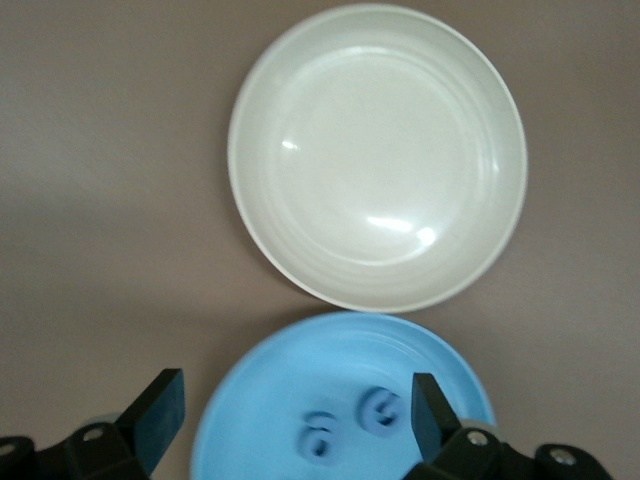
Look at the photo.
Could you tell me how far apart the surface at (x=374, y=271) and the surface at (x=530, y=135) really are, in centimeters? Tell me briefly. Estimated: 16 centimetres.
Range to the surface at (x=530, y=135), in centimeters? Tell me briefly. 29 centimetres, roughly.
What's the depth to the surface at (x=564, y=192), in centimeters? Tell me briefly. Estimated at 29 centimetres.
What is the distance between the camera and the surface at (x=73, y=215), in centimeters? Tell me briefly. Roughly 24 centimetres from the viewpoint.
